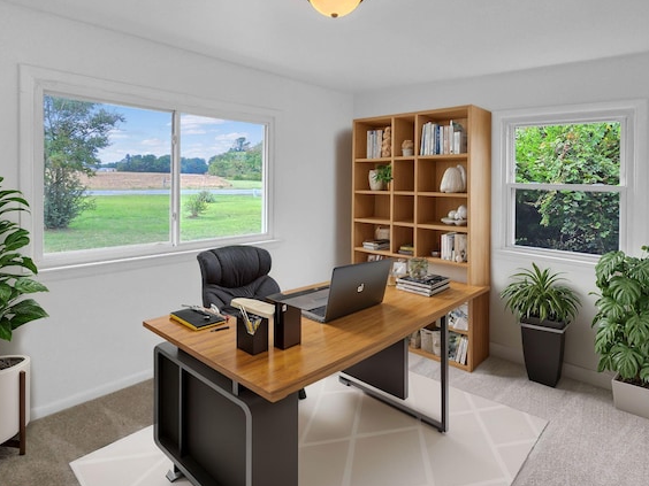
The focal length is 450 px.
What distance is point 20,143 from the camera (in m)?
2.57

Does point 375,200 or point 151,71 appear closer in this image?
point 151,71

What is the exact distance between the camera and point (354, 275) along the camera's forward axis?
2105mm

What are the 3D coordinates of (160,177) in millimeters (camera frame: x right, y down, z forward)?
(-1258, -502, 3377)

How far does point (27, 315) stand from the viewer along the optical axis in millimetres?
2352

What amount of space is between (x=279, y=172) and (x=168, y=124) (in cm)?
114

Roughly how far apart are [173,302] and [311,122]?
2.22 m

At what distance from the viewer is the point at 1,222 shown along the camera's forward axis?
2362 millimetres

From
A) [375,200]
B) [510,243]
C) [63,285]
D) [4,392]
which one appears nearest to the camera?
[4,392]

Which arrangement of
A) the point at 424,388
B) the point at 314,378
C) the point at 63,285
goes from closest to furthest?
1. the point at 314,378
2. the point at 63,285
3. the point at 424,388

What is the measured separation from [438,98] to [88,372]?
3717 mm

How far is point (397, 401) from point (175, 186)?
7.47ft

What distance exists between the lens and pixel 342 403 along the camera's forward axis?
3.06 metres

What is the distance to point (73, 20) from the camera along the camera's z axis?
2.71 meters

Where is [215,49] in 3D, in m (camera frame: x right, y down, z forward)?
(-0.81, -1.44, 3.29)

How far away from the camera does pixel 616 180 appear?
11.3 feet

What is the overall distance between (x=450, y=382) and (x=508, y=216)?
5.01 feet

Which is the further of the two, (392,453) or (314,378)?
(392,453)

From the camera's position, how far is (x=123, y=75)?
2995 millimetres

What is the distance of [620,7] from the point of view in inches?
95.9

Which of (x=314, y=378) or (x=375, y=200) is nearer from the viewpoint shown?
(x=314, y=378)

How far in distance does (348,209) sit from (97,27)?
2.95 metres

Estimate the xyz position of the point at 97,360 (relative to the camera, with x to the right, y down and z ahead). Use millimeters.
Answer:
(-1565, 809, 3020)
